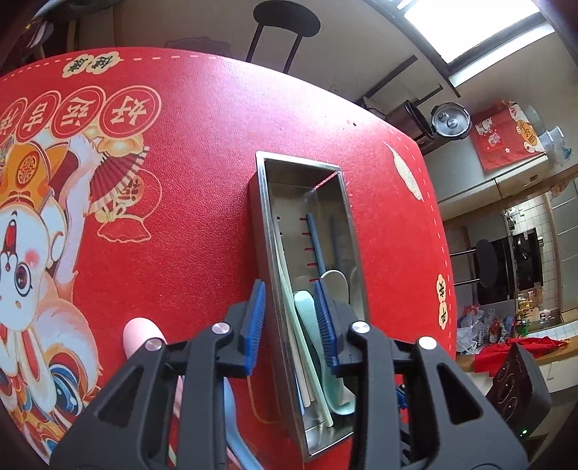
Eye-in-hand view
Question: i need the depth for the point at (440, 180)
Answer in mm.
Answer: about 1418 mm

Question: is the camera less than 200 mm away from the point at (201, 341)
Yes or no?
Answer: yes

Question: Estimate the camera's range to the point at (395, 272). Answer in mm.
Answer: about 296 mm

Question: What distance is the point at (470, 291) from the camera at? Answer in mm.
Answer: about 2382 mm

